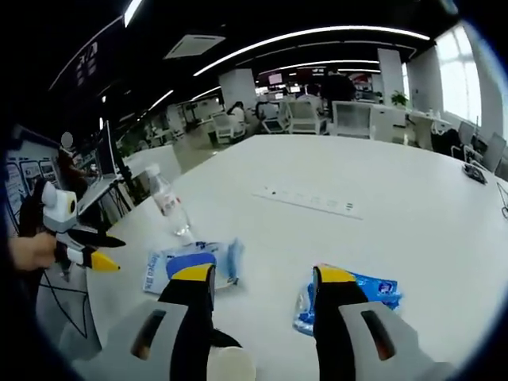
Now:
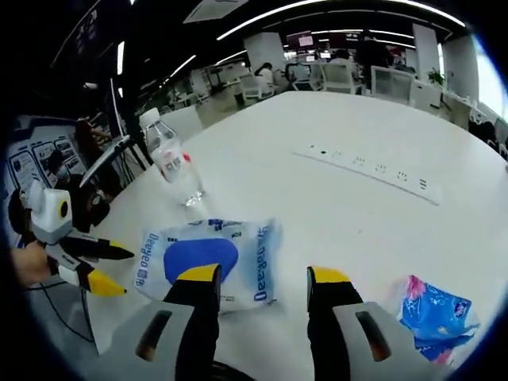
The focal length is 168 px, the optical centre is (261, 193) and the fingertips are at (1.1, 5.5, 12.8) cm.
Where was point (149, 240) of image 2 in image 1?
[153, 258]
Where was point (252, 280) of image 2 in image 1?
[225, 275]
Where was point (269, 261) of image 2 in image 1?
[235, 265]
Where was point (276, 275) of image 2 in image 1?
[239, 274]
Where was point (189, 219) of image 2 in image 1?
[182, 242]
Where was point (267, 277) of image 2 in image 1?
[234, 274]
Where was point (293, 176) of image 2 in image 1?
[251, 211]
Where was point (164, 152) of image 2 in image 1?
[164, 196]
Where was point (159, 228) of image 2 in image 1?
[160, 249]
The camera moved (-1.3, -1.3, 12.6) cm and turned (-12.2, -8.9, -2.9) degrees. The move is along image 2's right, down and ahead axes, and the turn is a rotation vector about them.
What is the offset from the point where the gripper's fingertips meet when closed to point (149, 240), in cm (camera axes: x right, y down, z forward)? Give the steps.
Match in image 1: (153, 258)
Lens distortion: too large to triangulate
Depth ~ 21.0 cm
Right of the camera ~ -17.3 cm
Down from the camera ~ 7.3 cm
From the fingertips = (right, down, depth) - fingertips = (-17.3, 7.3, 21.0) - (1.1, 5.5, 12.8) = (-18.4, 1.8, 8.2) cm
Between the fingers? no
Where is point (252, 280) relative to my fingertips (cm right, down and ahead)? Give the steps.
Match in image 1: (225, 275)
Lens distortion: small
Corrected for the turn = (225, 275) rotated by (12.2, 8.9, 2.9) degrees = (250, 232)
Disparity in y = 232 - 280 = -48 px
Pixels from centre = 232 - 193 = 39 px
Depth = (focal length * move down - pixels from centre * move ahead) / disparity = (168 * (-1.3) - 39 * 12.6) / (-48) = (-218.4 - 491.4) / (-48) = -709.8 / (-48) = 14.8 cm
Right of the camera ~ -0.9 cm
Down from the camera ~ 8.5 cm
From the fingertips = (right, down, depth) - fingertips = (-0.9, 8.5, 14.8) - (1.1, 5.5, 12.8) = (-2.0, 3.0, 2.0) cm
Between the fingers? no
